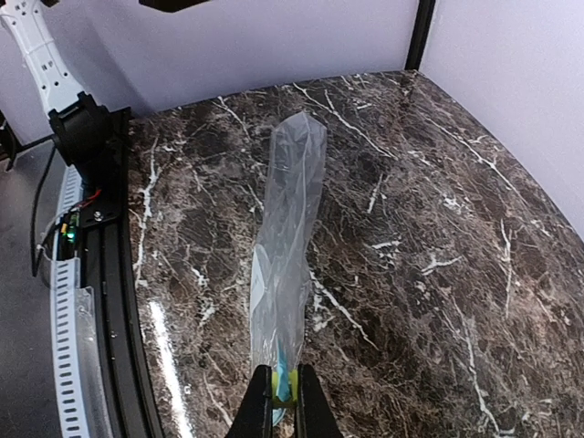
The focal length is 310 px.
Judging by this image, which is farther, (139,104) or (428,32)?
(428,32)

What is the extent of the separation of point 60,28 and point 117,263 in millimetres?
445

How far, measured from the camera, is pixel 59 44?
41.1 centimetres

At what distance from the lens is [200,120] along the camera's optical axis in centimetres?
54.3

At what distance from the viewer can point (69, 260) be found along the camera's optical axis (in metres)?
0.361

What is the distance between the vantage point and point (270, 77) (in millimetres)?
655

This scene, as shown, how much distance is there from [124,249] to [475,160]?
597 mm

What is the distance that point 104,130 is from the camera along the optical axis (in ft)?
1.187

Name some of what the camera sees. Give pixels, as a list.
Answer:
- bag [287, 229]

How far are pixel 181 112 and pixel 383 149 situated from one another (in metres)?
0.383

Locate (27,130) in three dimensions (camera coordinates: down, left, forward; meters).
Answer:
(-0.193, 0.557, 0.504)

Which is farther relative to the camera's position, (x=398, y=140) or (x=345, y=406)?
(x=398, y=140)

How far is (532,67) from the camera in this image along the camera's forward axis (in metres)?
0.418

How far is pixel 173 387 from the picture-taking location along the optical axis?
0.279 m

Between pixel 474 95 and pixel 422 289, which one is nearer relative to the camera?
pixel 422 289

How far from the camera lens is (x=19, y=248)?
36.8 centimetres

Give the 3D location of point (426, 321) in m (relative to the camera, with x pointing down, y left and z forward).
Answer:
(0.118, -0.166, 0.324)

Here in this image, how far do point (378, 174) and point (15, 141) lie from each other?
74.0cm
